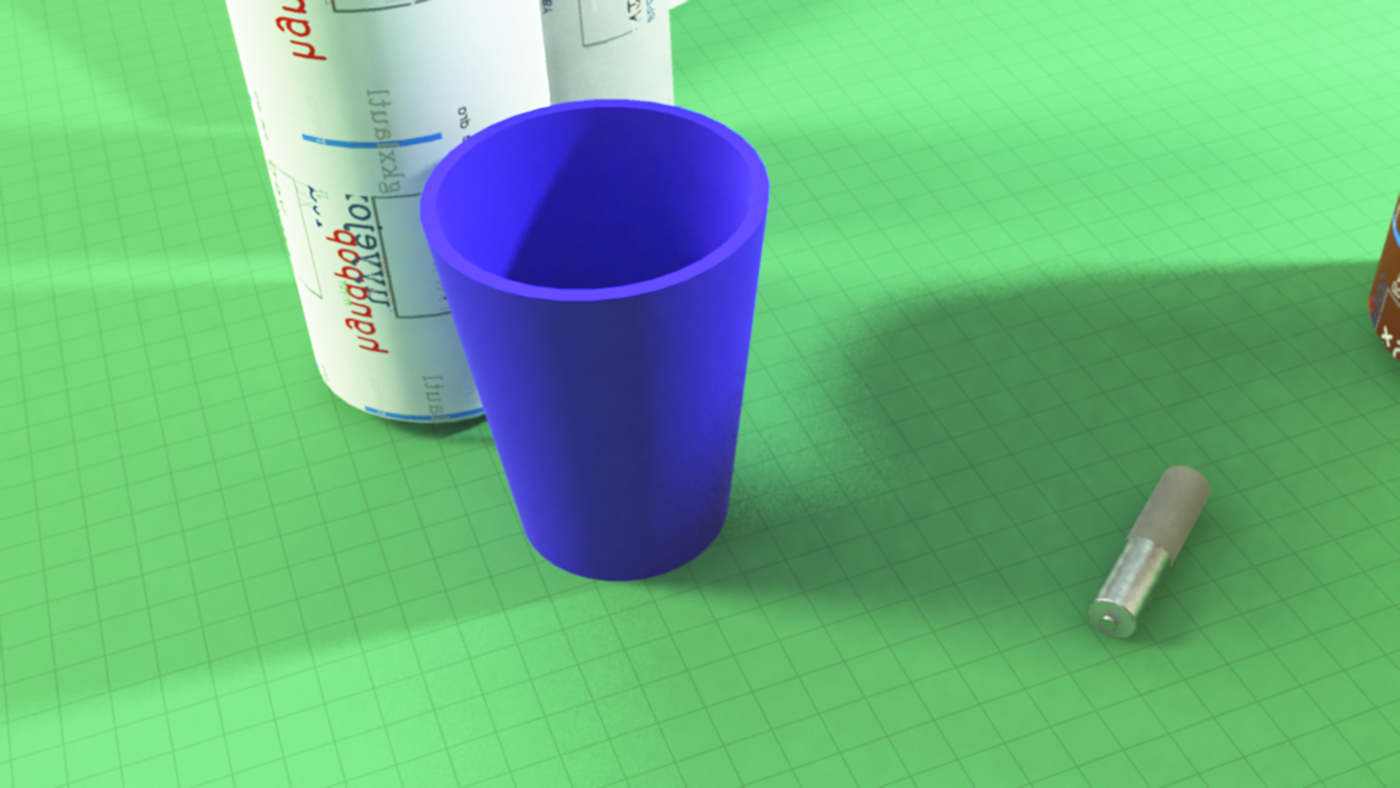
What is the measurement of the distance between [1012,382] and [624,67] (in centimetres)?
12.1

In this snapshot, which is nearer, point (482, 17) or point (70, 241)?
point (482, 17)

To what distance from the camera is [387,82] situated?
0.322m

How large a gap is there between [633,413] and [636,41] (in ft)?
0.428

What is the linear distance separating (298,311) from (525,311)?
14.9 cm

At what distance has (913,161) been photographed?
463mm

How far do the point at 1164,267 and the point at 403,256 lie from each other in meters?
0.195

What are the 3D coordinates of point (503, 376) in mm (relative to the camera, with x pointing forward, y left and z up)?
(311, 37, 3)

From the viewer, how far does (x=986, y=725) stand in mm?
319

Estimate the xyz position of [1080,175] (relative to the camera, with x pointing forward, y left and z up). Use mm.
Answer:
(455, -104, 60)

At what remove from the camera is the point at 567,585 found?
1.148 feet

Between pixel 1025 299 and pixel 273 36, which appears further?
pixel 1025 299

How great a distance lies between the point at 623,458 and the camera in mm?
320

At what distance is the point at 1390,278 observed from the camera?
0.382m

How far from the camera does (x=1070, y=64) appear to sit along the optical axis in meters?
0.498

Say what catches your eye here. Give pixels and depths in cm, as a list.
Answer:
- battery [1148, 553]: 33.6 cm

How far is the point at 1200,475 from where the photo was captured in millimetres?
353

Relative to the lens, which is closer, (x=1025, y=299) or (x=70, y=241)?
(x=1025, y=299)
